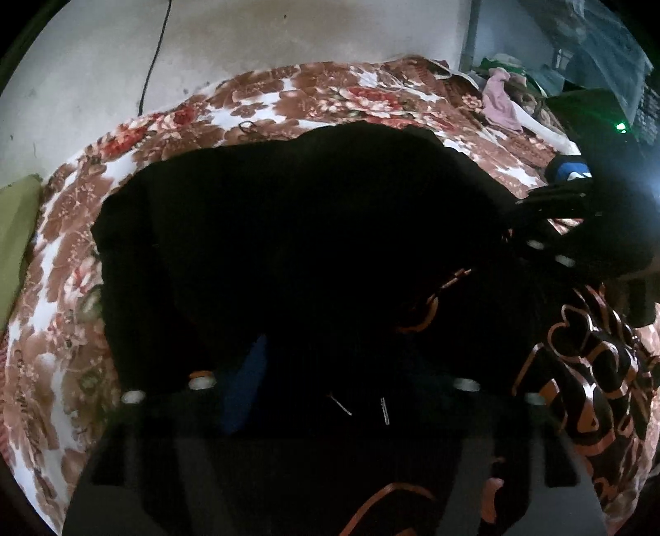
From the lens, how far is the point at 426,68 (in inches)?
28.55

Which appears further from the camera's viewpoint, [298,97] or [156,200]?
[298,97]

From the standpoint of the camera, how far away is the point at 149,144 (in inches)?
14.83

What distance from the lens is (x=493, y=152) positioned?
1.576ft

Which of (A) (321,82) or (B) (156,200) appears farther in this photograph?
(A) (321,82)

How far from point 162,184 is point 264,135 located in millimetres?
313

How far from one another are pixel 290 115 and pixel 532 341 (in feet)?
1.903

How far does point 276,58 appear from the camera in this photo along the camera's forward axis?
1.754 ft

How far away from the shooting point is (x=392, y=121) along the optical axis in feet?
1.680

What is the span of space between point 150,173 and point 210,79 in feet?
1.761

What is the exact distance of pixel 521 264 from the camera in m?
0.208

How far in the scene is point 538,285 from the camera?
190 millimetres

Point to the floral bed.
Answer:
(62, 289)

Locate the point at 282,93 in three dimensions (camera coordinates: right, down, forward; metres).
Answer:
(-0.130, -0.452, 0.520)

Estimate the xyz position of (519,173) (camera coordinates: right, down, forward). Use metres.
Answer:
(0.417, -0.221, 0.427)

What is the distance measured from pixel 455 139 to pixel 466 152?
6.4 cm

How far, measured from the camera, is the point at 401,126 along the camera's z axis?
0.492m

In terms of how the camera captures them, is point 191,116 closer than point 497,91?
Yes
